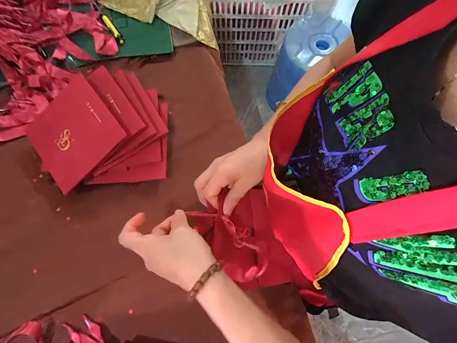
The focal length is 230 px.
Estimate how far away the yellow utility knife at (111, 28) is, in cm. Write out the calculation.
Opposite edges: (102, 14), (123, 44)
Real size across the line of sight ~ 7.3 cm
Size in pixels = sqrt((123 - 102)**2 + (44 - 14)**2) = 37 px
Depth = focal length * real size / size in pixels = 230 * 7.3 / 37 = 45.4 cm
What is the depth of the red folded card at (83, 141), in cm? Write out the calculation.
Opposite edges: (43, 165), (104, 103)
Real size across the line of sight ~ 13.6 cm
Size in pixels = sqrt((104 - 43)**2 + (165 - 103)**2) = 87 px
Depth = focal length * real size / size in pixels = 230 * 13.6 / 87 = 36.0 cm
